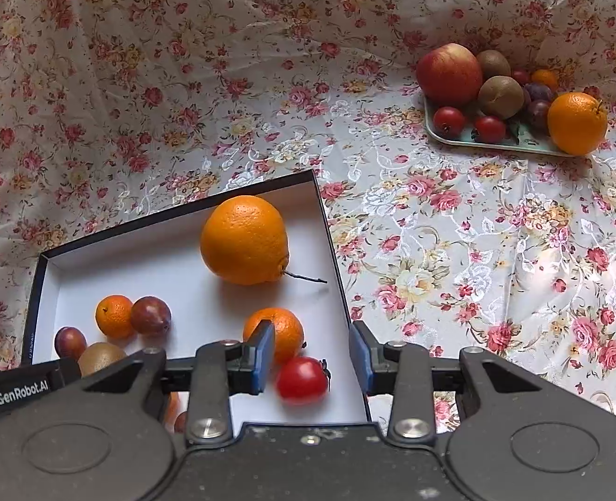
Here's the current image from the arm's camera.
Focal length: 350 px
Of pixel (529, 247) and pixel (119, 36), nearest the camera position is pixel (529, 247).
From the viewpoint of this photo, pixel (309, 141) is 36.9 cm away.
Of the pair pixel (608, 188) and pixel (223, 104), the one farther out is pixel (223, 104).
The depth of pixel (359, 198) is 31.3 cm.
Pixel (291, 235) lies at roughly 30.0 cm from the camera.
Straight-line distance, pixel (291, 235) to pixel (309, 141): 12.7 cm.
